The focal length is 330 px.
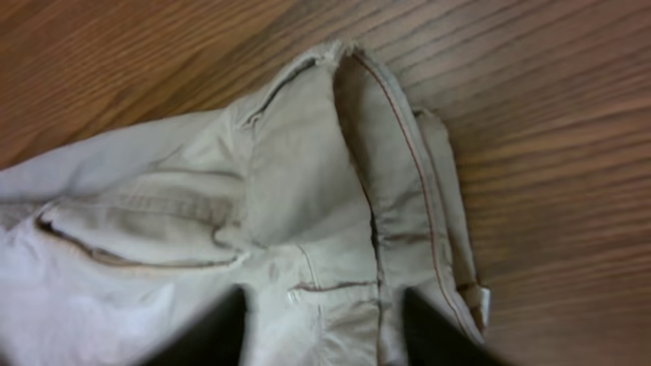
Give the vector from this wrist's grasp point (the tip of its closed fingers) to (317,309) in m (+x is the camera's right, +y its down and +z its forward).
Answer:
(-0.003, 0.046, 0.114)

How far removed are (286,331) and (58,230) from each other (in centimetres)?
19.3

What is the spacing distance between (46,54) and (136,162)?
5.05 inches

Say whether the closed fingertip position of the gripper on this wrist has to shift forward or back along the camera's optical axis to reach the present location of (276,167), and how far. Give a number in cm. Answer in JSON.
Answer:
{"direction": "forward", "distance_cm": 8.9}

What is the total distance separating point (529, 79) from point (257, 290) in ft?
0.683

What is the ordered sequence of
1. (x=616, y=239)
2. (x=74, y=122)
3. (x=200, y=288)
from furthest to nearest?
(x=74, y=122)
(x=200, y=288)
(x=616, y=239)

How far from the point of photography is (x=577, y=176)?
182 millimetres

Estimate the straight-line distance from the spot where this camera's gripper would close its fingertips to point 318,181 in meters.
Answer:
0.088

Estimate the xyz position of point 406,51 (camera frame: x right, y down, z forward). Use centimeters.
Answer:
(4.9, -7.7, 19.4)

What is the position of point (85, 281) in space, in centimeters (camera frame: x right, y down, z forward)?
(-18.9, 7.9, 26.1)

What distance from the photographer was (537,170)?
18.7cm

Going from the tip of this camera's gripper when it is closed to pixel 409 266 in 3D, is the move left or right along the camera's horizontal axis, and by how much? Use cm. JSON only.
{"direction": "right", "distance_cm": 5.0}

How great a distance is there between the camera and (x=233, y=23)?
21.9 cm

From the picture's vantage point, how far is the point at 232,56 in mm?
224

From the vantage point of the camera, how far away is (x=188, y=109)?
242mm

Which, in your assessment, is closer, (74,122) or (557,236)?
(557,236)

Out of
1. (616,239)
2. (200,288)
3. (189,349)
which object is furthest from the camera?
(200,288)

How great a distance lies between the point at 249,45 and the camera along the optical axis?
0.219 meters

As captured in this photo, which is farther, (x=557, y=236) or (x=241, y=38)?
(x=241, y=38)

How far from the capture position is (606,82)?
0.170m

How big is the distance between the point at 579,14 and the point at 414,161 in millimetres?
111

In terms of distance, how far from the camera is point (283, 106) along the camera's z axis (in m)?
0.185

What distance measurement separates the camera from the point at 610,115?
0.565 feet

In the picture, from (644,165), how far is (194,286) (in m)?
0.282

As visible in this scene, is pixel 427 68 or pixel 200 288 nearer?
pixel 427 68

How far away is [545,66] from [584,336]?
0.161 m

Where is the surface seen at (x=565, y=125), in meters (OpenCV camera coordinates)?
(0.132, -0.031, 0.179)
